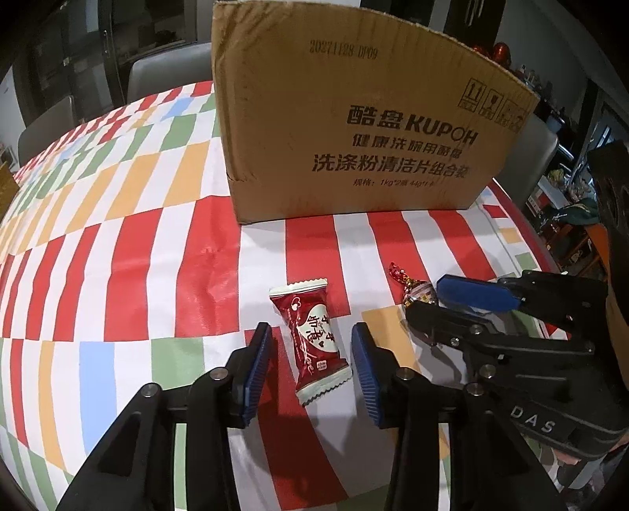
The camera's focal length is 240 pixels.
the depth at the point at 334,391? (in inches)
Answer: 4.7 in
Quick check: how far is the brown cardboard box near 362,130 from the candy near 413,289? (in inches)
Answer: 3.9 in
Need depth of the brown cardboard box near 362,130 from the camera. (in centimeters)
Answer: 11.8 cm
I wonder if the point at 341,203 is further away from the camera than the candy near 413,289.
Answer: yes
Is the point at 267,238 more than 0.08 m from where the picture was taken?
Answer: yes
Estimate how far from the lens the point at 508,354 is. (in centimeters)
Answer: 6.9 cm
